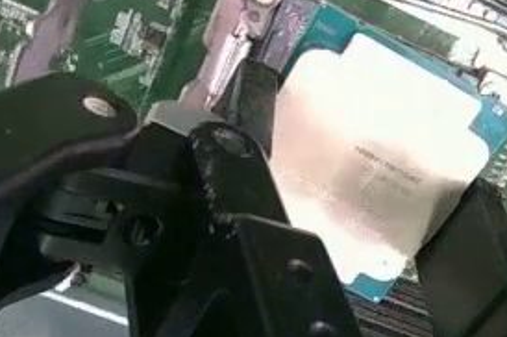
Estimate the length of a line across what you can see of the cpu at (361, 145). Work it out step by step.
Actual size ≈ 4.3 cm
Endpoints: (281, 84), (449, 212)
Size in pixels = √((449 - 281)² + (212 - 84)²) = 211 px
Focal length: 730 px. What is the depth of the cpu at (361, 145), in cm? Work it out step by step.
Distance from the camera = focal length · actual size / size in pixels = 730 · 4.3 / 211 = 14.9 cm
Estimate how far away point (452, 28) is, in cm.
20.4
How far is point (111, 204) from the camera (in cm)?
10.4
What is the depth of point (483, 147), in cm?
14.2
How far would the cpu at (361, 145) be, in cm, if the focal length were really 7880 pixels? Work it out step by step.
Distance from the camera = focal length · actual size / size in pixels = 7880 · 4.3 / 211 = 160.6 cm
